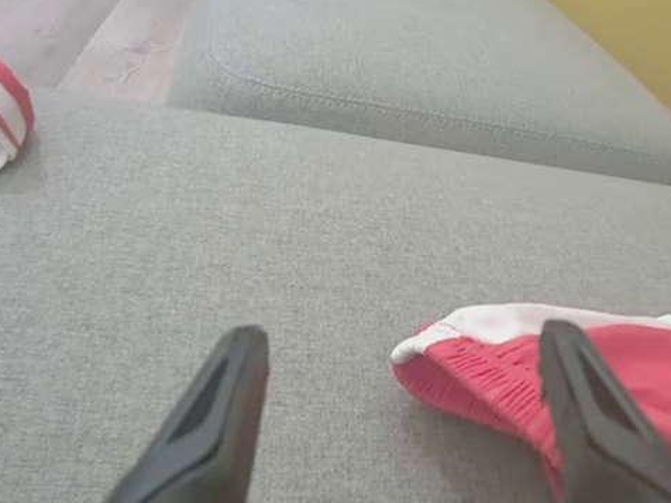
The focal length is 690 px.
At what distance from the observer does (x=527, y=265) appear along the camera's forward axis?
1.117 feet

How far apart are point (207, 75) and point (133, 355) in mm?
447

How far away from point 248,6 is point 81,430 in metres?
0.614

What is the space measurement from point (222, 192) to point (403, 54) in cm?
39.7

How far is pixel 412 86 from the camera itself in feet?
2.151

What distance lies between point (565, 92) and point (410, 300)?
49.9 cm

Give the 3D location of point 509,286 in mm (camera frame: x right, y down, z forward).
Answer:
(83, 17, 322)

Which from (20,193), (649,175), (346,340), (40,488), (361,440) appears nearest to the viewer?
(40,488)

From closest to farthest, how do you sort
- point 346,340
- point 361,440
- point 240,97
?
point 361,440
point 346,340
point 240,97

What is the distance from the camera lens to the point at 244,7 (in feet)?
2.461

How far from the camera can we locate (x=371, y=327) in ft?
0.923

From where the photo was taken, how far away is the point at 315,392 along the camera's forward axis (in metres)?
0.248

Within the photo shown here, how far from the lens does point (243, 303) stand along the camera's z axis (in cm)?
28.2

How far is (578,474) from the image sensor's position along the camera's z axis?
82 millimetres

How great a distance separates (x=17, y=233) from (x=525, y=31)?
0.706 m

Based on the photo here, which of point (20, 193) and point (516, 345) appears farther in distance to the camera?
point (20, 193)

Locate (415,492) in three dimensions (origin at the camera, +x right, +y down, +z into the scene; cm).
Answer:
(2.6, 7.9, 22.0)

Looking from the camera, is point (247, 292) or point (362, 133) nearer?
point (247, 292)

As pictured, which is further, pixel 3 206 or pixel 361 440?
pixel 3 206

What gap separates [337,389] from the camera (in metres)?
0.251

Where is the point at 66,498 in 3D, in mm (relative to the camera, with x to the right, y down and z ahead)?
(-77, 72, 202)

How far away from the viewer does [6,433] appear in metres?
0.217

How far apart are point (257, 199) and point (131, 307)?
10.5 cm
